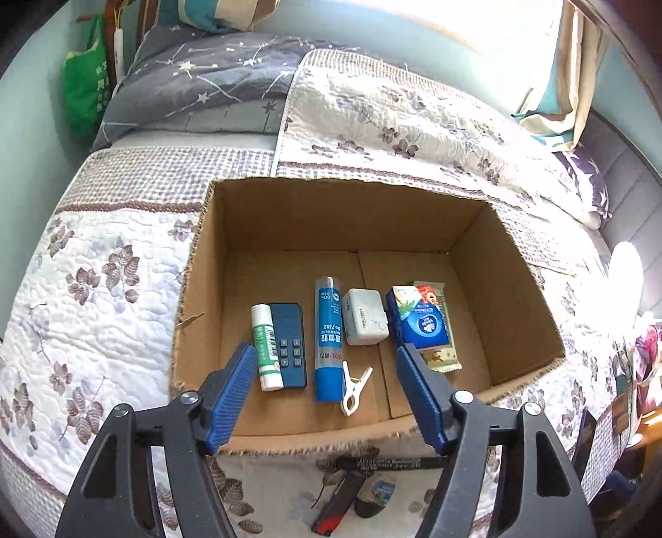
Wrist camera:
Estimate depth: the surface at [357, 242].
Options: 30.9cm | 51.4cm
30.9cm
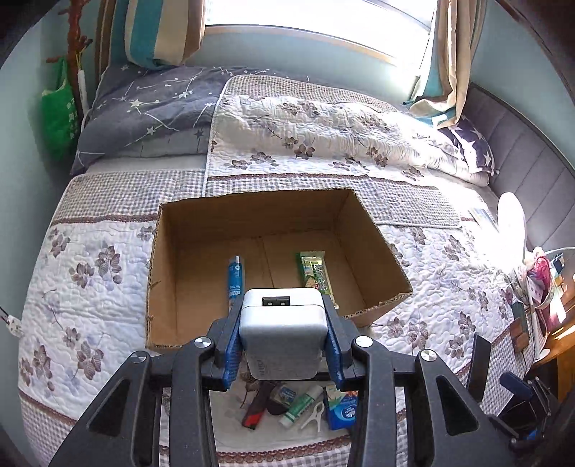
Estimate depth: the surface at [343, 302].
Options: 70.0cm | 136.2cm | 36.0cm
36.0cm
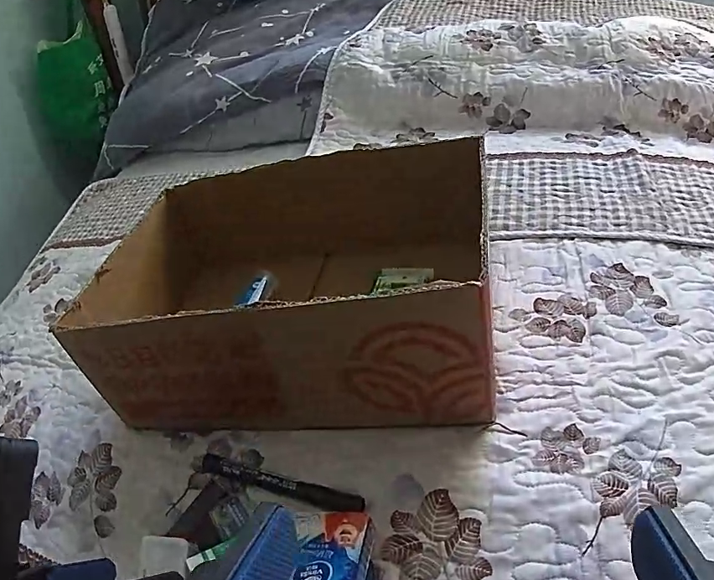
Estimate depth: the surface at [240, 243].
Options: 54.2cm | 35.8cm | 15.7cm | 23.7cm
54.2cm
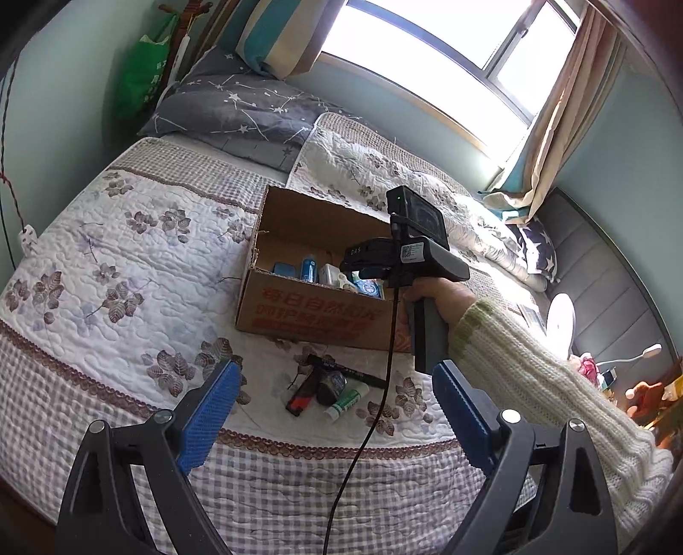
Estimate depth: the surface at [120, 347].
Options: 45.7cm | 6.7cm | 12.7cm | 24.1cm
24.1cm
